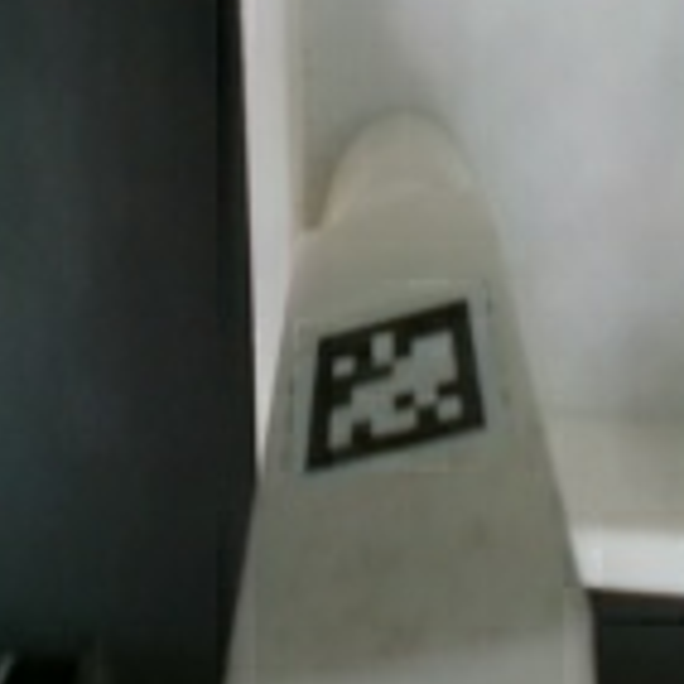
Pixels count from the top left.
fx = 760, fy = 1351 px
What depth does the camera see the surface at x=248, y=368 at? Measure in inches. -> 6.4 inches
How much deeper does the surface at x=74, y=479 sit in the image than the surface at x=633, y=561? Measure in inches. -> 1.5 inches
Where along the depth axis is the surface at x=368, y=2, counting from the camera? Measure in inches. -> 5.5 inches
